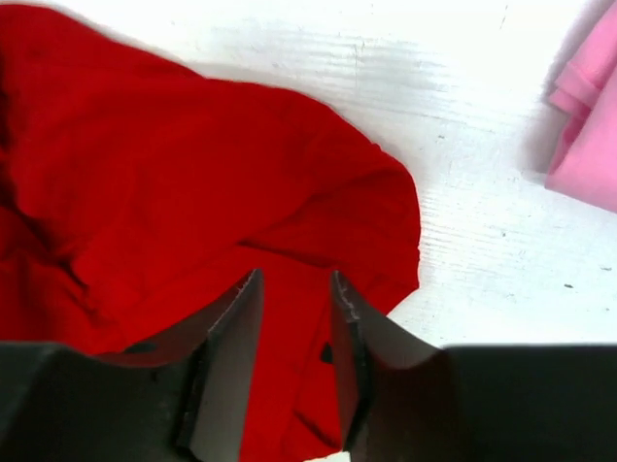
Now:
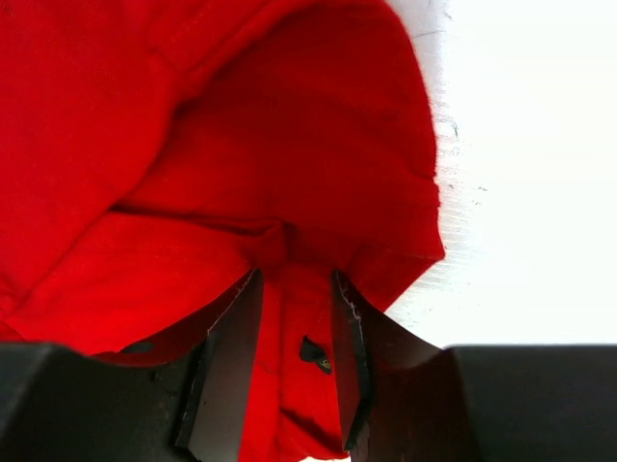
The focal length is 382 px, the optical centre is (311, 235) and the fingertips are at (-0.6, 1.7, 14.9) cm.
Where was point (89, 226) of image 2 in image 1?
[217, 252]
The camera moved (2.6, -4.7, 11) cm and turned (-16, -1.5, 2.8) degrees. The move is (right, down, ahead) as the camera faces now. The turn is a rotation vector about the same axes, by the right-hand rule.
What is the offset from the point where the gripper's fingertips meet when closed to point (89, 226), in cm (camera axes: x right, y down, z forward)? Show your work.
Same point in image 1: (217, 252)
Lens distortion: small
Without the rotation = (217, 252) rotated by (16, 1.5, -2.8) degrees = (224, 148)
Parallax in x = 224 - 89 = 135 px
Pixels from centre = 224 - 311 = -87 px
Depth = (focal length * move right - pixels from centre * move ahead) / parallax = (382 * 2.6 - (-87) * 11) / 135 = (993.2 - (-957)) / 135 = 1950.2 / 135 = 14.4 cm
Right of the camera = (x - centre x) * depth / focal length = (89 - 311) * 14.4 / 382 = -8.4 cm
Down from the camera = (y - centre y) * depth / focal length = (226 - 235) * 14.4 / 382 = -0.3 cm
From the fingertips = (right, down, depth) - fingertips = (-8.4, -0.3, 14.4) - (-0.6, 1.7, 14.9) = (-7.8, -2.0, -0.5) cm
Between the fingers? no
